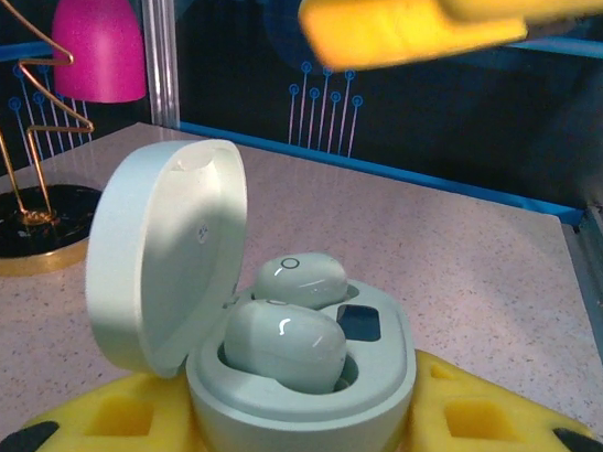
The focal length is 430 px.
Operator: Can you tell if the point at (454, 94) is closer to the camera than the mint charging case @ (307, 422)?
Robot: no
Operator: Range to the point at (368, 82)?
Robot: approximately 66.5 centimetres
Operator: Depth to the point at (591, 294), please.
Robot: approximately 46.0 centimetres
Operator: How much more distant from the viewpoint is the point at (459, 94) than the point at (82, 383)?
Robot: approximately 32.3 centimetres
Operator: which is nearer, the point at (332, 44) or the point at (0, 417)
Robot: the point at (332, 44)
